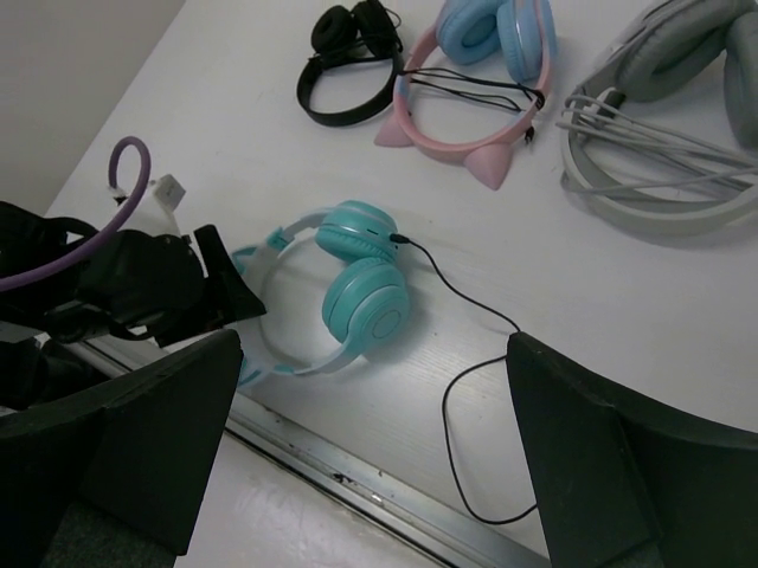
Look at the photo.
* **the cat ear seen at (488, 162) left-right relation to gripper:** right
* **forward reach from the gripper tips to the cat ear seen at (488, 162):** 32.6 centimeters
